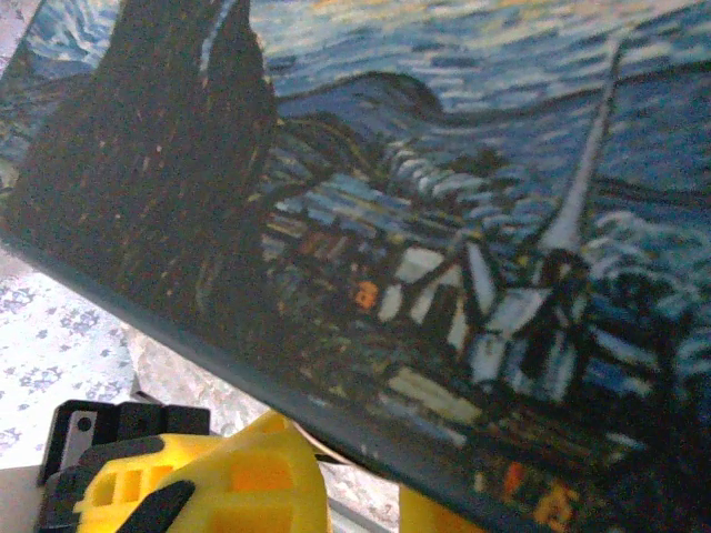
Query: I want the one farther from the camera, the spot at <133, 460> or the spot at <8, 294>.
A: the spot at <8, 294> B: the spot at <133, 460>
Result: A
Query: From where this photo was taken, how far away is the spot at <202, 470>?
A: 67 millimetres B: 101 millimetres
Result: A
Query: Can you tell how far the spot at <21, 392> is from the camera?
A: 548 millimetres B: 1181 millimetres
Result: A
